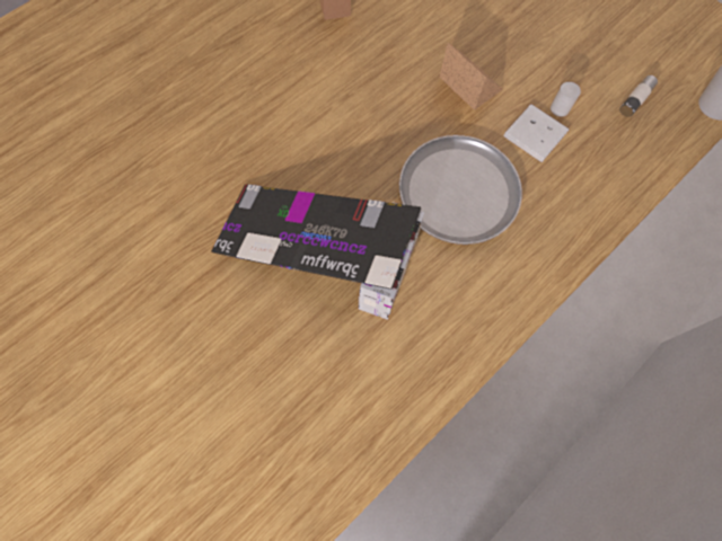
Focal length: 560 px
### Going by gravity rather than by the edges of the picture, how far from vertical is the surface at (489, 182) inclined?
90 degrees.

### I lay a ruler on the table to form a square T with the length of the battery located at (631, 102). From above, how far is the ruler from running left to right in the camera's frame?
36 degrees.

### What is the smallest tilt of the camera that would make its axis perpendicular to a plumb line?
69 degrees.

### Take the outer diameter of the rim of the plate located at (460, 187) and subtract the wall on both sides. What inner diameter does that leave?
15.9cm.

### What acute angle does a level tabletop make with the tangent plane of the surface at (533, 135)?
0 degrees.

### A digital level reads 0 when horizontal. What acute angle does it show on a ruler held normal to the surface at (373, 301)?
0 degrees.

